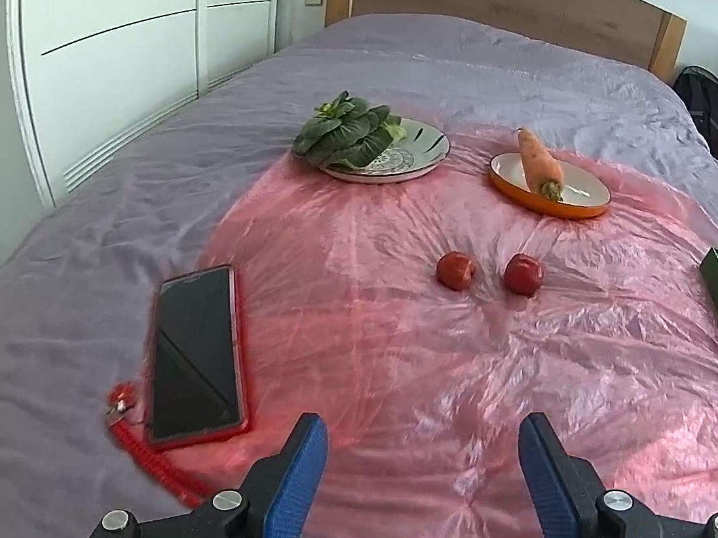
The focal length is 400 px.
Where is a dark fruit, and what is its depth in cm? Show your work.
Pixel: (524, 275)
Edges: (517, 294), (530, 256)
Apparent size = sqrt((530 - 517)**2 + (294 - 256)**2) = 40 px
Physical size ~ 3.5 cm
Distance = focal length * physical size / apparent size = 400 * 3.5 / 40 = 35.0 cm
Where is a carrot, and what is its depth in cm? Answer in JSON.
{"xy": [542, 172], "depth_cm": 45.5}
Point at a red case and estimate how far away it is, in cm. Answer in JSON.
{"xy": [244, 426], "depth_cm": 22.5}
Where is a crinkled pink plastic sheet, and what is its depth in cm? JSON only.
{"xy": [422, 379], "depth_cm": 25.9}
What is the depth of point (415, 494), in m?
0.207
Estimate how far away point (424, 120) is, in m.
0.572
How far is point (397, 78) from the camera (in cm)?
79.8
